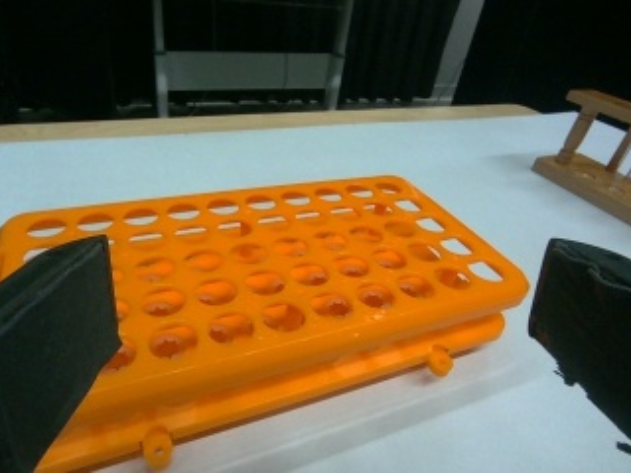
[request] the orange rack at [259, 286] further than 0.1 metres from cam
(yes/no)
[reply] yes
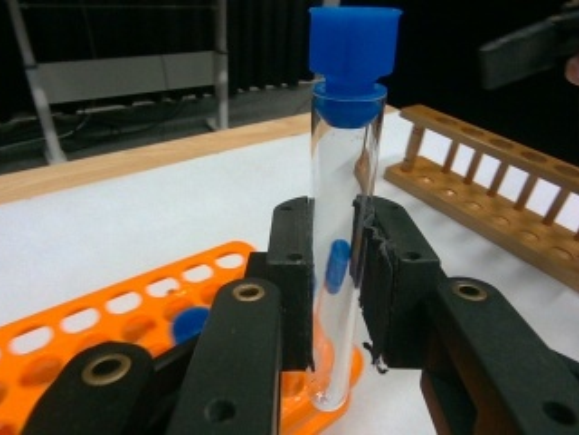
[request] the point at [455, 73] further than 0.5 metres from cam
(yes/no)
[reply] yes
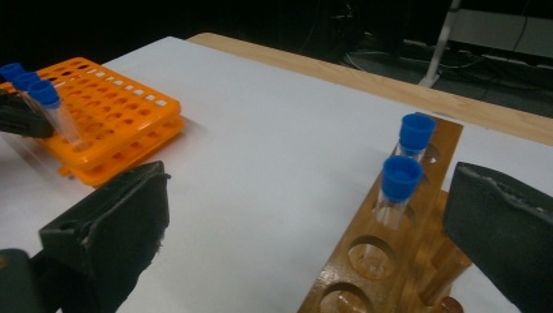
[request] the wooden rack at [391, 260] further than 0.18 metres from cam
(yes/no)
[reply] no
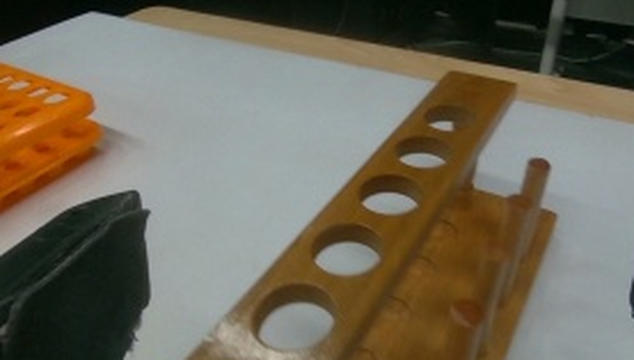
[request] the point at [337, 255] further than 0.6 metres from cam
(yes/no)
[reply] no
